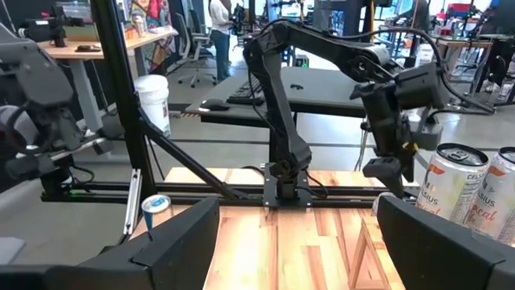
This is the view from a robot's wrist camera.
Query: How big is the gap between the gripper tips and the can @ (457, 168)?
A. 14.2 cm
B. 28.8 cm
Result: B
